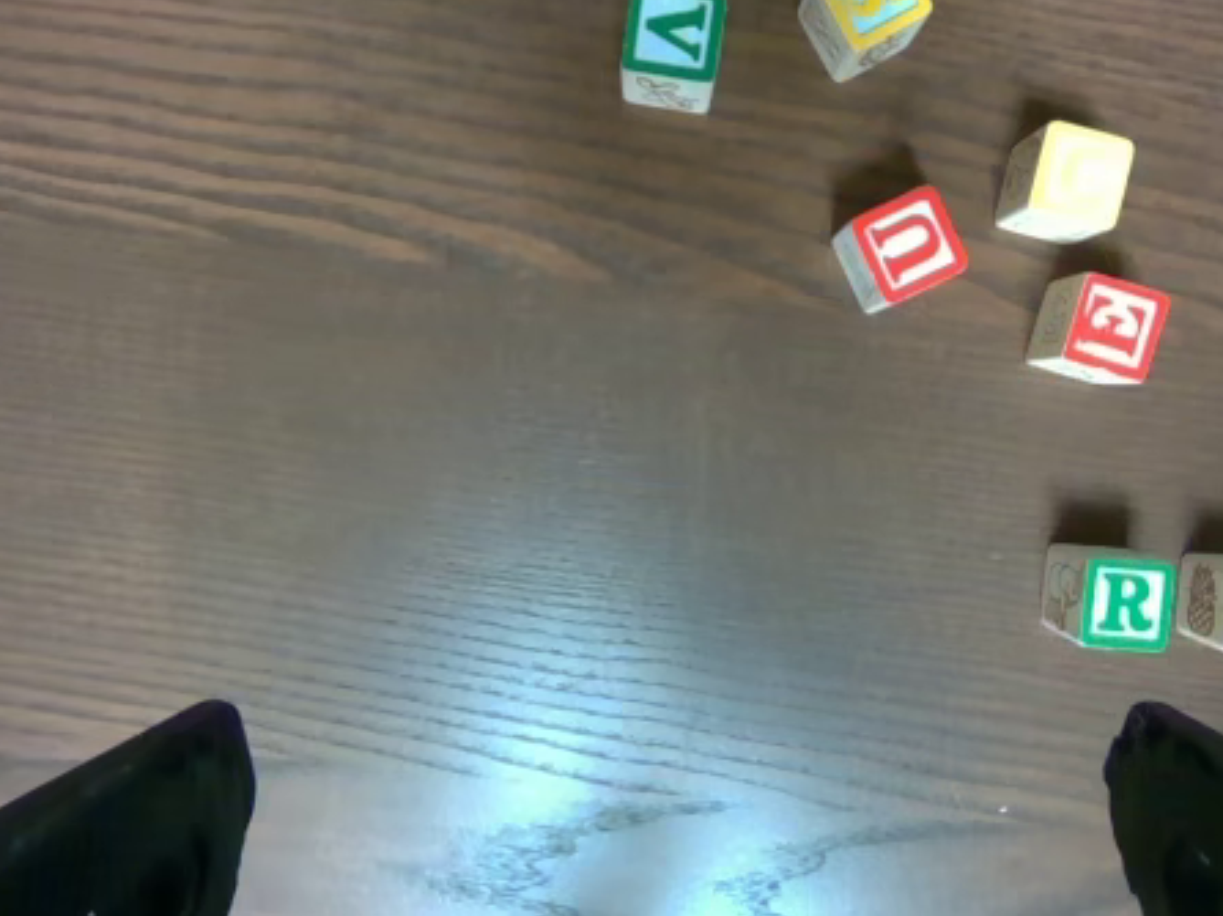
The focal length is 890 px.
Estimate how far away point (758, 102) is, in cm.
31.1
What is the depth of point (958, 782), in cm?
32.2
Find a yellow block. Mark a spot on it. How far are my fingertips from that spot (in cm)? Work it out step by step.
Where the fingertips would meet: at (664, 756), depth: about 9.5 cm
Yellow block: at (1084, 154), depth: about 28.4 cm
Ahead = object depth - fingertip depth = 28.4 - 9.5 = 18.9 cm
Right of the fingertips: about 13.2 cm
Down from the fingertips: about -12.5 cm
Total distance = sqrt(ahead^2 + right^2 + down^2) = sqrt(18.9^2 + 13.2^2 + (-12.5)^2) = 26.2 cm
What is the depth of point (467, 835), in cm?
31.8
